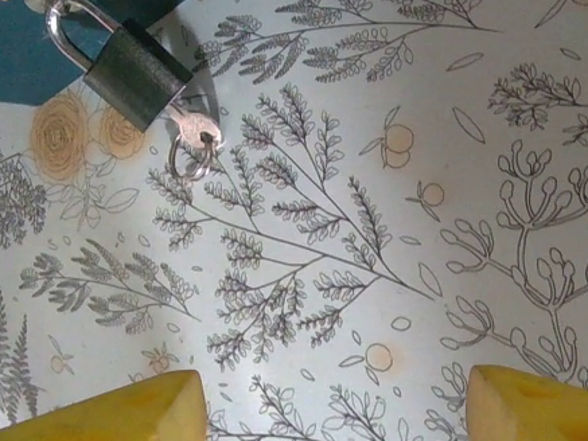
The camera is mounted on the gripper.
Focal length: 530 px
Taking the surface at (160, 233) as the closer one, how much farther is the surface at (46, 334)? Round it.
4 cm
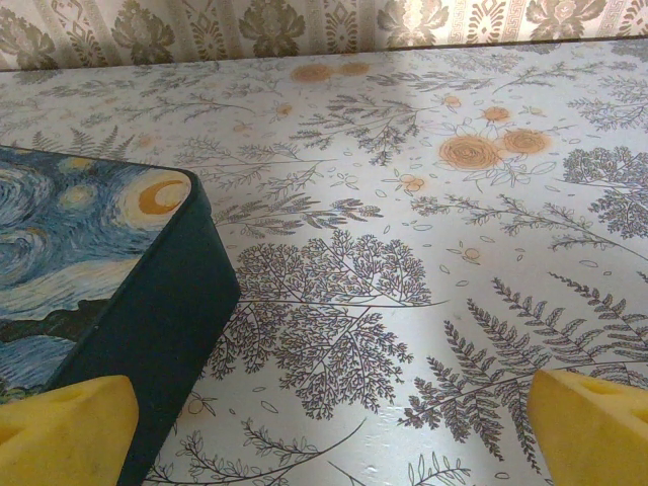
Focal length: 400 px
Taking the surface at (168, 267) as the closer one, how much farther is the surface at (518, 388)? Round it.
2 cm
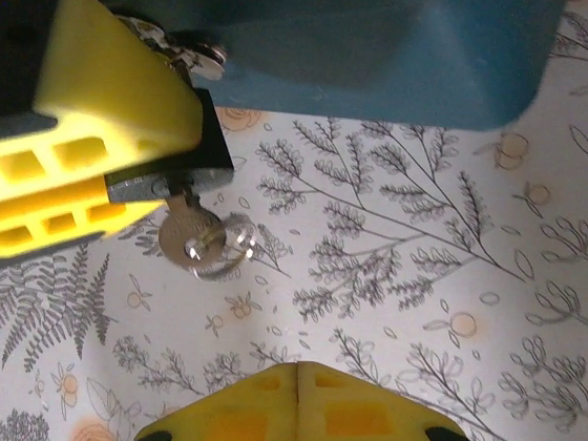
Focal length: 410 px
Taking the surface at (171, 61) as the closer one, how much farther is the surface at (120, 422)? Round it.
11 cm
